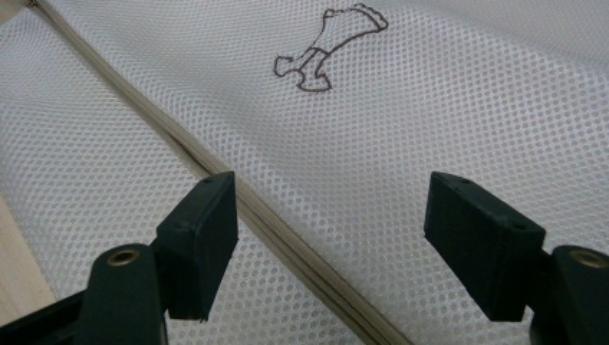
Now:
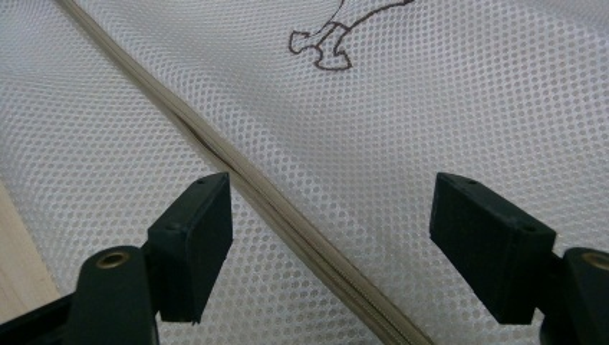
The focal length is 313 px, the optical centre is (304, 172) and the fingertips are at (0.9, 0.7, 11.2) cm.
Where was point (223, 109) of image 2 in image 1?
[212, 129]
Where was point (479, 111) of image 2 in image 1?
[447, 126]
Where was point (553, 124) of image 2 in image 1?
[513, 137]
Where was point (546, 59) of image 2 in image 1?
[505, 79]
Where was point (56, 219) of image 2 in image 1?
[56, 233]
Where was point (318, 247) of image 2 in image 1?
[300, 254]
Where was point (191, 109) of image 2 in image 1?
[183, 129]
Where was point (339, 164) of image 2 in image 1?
[320, 177]
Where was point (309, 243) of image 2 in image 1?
[292, 250]
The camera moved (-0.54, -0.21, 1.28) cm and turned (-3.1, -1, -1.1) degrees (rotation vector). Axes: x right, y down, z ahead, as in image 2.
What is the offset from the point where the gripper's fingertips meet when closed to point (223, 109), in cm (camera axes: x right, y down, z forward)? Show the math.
In image 1: (212, 129)
Lens distortion: small
Without the rotation = (212, 129) rotated by (3.1, 1, 1.1) degrees = (218, 110)
Parallax in x = 218 - 223 = -5 px, too small to triangulate
Depth ~ 16.1 cm
Right of the camera = (x - centre x) * depth / focal length = (223 - 304) * 16.1 / 313 = -4.2 cm
Down from the camera = (y - centre y) * depth / focal length = (109 - 172) * 16.1 / 313 = -3.2 cm
From the fingertips = (right, down, depth) - fingertips = (-4.2, -3.2, 16.1) - (0.9, 0.7, 11.2) = (-5.1, -3.9, 4.9) cm
Between the fingers? no
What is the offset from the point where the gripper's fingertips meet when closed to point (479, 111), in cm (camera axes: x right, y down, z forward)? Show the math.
In image 1: (447, 126)
Lens distortion: small
Without the rotation = (447, 126) rotated by (3.1, 1, 1.1) degrees = (456, 111)
Parallax in x = 456 - 479 = -23 px
Pixels from centre = 456 - 304 = 152 px
Depth = (focal length * move right - pixels from centre * move ahead) / parallax = (313 * (-0.54) - 152 * 1.28) / (-23) = (-169.02 - 194.56) / (-23) = -363.58 / (-23) = 15.8 cm
Right of the camera = (x - centre x) * depth / focal length = (479 - 304) * 15.8 / 313 = 8.8 cm
Down from the camera = (y - centre y) * depth / focal length = (111 - 172) * 15.8 / 313 = -3.1 cm
From the fingertips = (right, down, depth) - fingertips = (8.8, -3.1, 15.8) - (0.9, 0.7, 11.2) = (7.9, -3.8, 4.6) cm
Between the fingers? no
